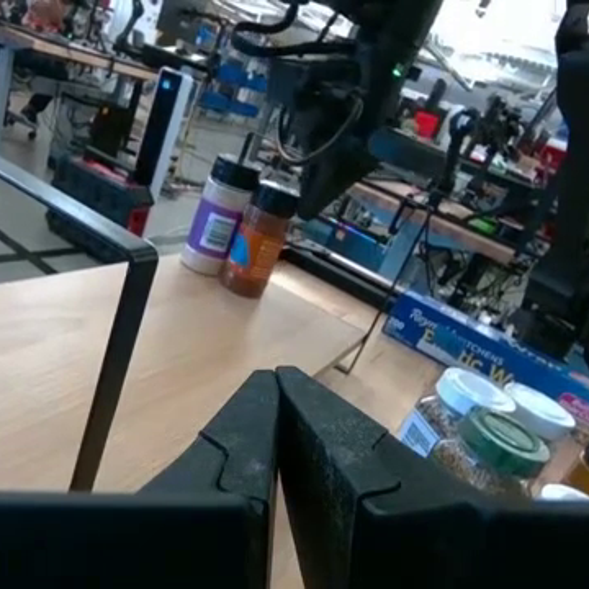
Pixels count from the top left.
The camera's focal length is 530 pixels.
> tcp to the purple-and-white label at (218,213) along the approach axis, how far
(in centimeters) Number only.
39.6
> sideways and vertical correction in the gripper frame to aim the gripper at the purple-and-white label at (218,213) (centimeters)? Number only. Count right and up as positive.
[-1.5, -3.9]
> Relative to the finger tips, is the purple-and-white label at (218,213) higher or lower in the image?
higher
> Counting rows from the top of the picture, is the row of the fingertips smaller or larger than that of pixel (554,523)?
smaller
